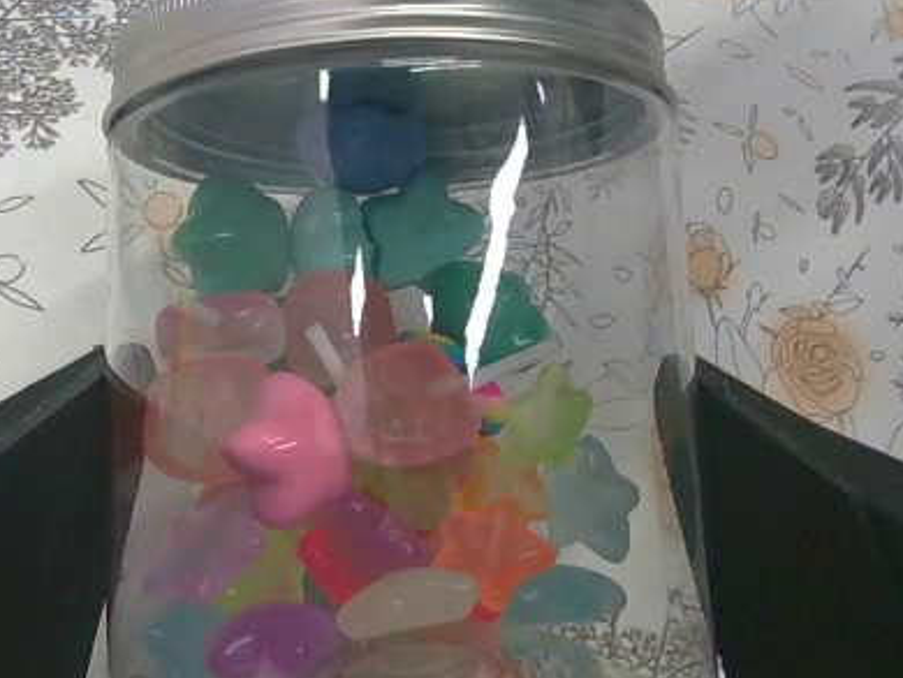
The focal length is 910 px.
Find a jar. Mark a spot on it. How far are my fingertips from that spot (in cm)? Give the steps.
Where the fingertips would meet: pixel (399, 370), depth ~ 14.9 cm
Jar: pixel (408, 588), depth ~ 9.4 cm
Ahead = object depth - fingertip depth = 9.4 - 14.9 = -5.5 cm
Right of the fingertips ~ 0.1 cm
Down from the fingertips ~ 1.6 cm
Distance = sqrt(ahead**2 + right**2 + down**2) = sqrt((-5.5)**2 + 0.1**2 + 1.6**2) = 5.7 cm
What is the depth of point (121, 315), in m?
0.12
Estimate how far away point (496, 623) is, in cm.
9.5
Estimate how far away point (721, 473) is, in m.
0.12
